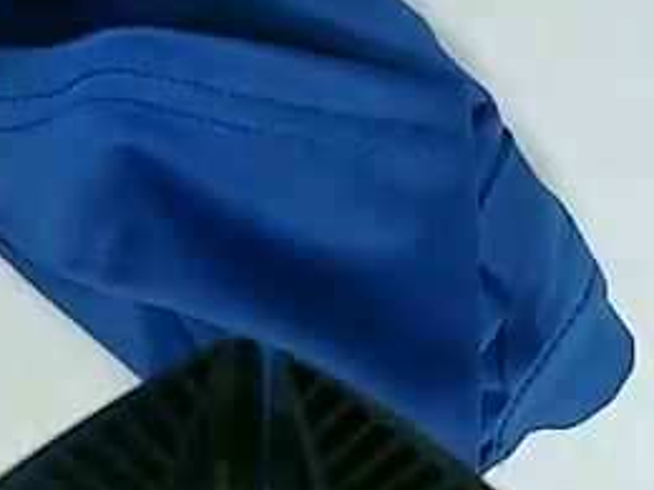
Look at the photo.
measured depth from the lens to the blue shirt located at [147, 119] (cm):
24
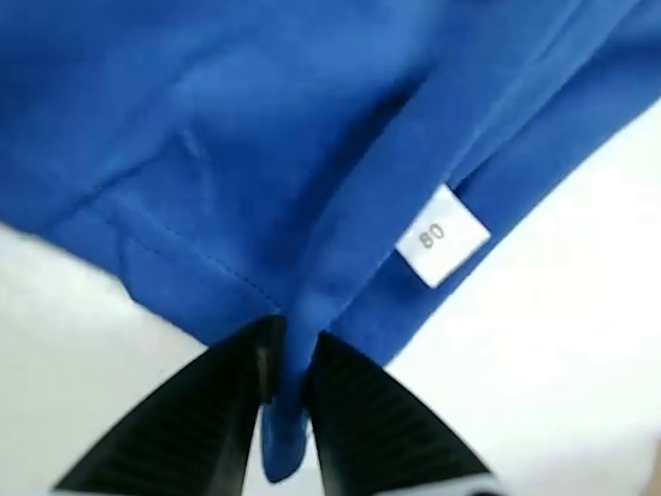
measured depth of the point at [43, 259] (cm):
13
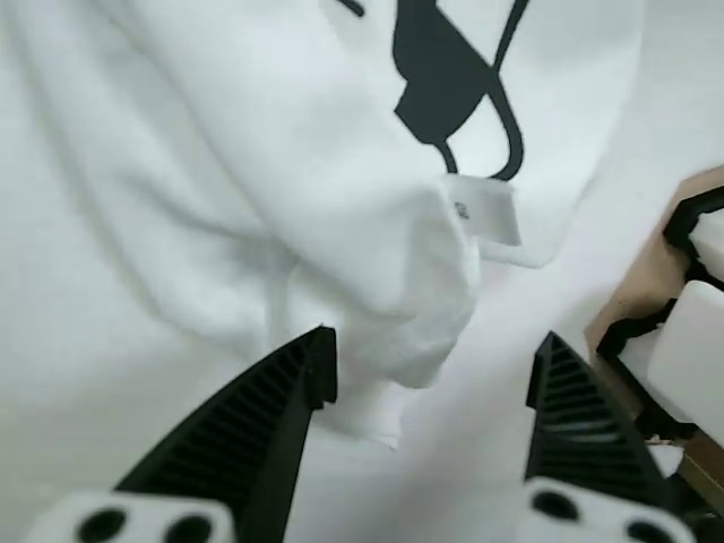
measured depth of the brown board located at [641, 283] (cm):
20
